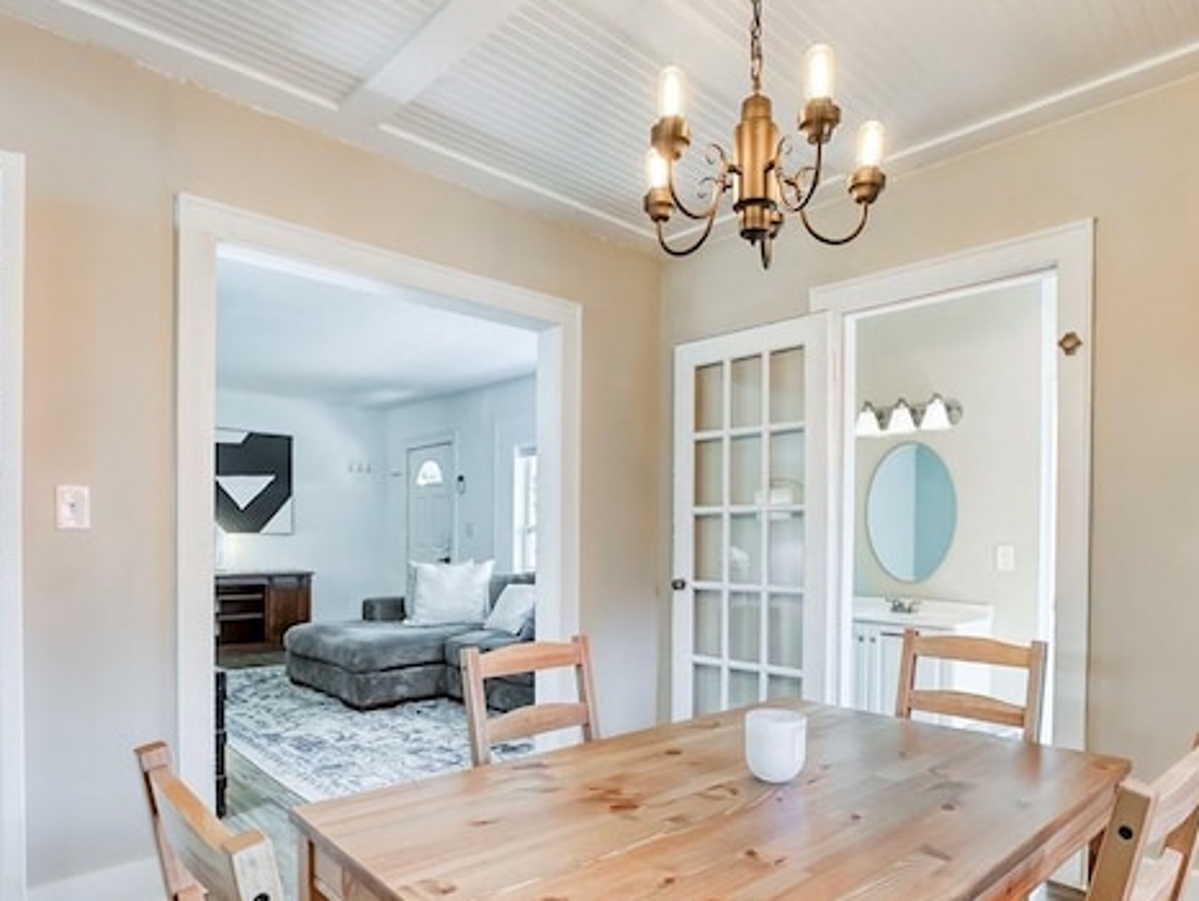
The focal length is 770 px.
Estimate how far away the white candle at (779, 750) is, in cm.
138.5
